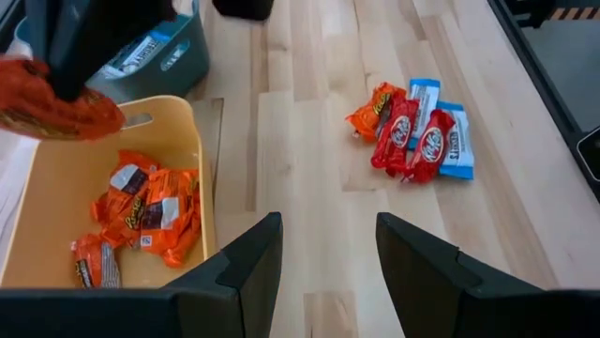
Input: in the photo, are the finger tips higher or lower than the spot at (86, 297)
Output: In the photo, the finger tips appear higher than the spot at (86, 297).
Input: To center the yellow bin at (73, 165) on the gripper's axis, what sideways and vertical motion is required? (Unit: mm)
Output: Go 233 mm left and 38 mm down.
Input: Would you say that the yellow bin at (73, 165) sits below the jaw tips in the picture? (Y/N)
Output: N.
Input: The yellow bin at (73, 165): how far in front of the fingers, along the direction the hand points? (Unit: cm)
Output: The yellow bin at (73, 165) is 17.8 cm ahead.
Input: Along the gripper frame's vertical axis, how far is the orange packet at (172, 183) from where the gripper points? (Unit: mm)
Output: Move the gripper 50 mm down.
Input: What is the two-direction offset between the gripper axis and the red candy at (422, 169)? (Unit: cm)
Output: It's 10.2 cm right and 4.1 cm down.
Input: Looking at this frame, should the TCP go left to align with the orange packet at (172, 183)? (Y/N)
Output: Y
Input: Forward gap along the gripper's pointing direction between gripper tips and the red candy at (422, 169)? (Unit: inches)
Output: About 6.9 in.
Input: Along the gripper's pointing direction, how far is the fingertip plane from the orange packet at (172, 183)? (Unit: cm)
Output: Approx. 16.3 cm.
